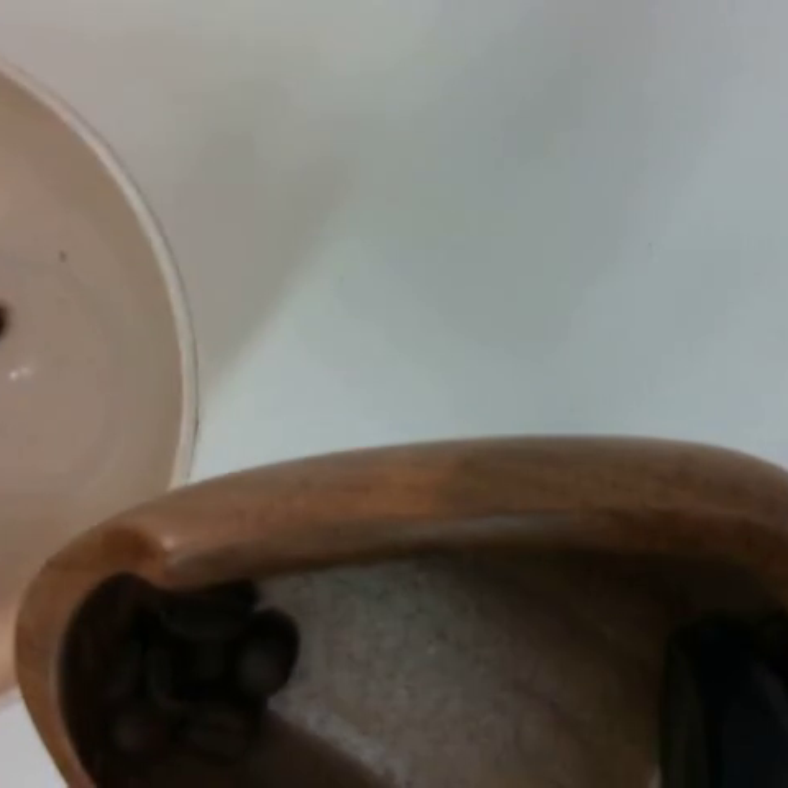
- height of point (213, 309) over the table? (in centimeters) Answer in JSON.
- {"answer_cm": 0.0}
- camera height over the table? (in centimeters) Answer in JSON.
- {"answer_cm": 33.3}
